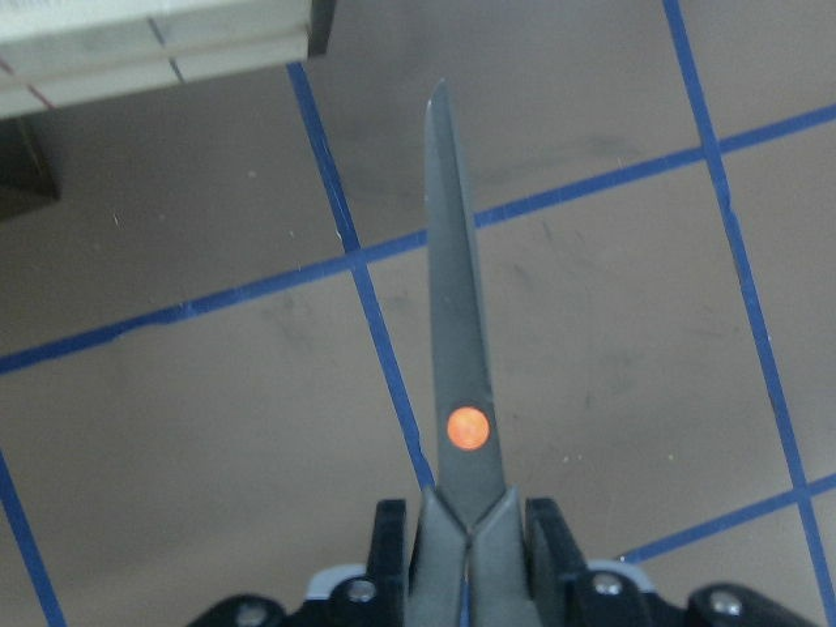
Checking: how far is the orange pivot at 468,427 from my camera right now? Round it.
15 centimetres from the camera.
